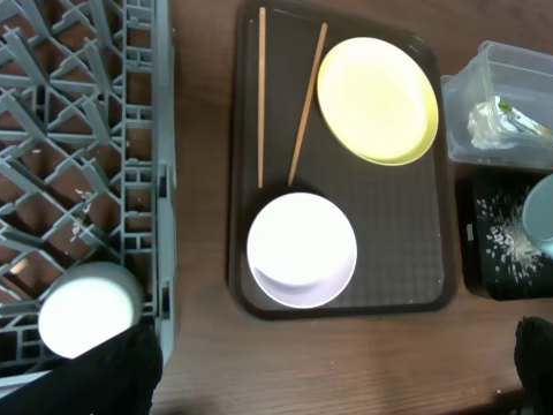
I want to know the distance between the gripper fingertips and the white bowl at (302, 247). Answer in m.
0.338 metres.
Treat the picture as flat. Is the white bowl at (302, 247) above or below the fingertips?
Above.
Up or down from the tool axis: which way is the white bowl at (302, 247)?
Down.
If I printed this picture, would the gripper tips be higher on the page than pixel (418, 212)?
No.
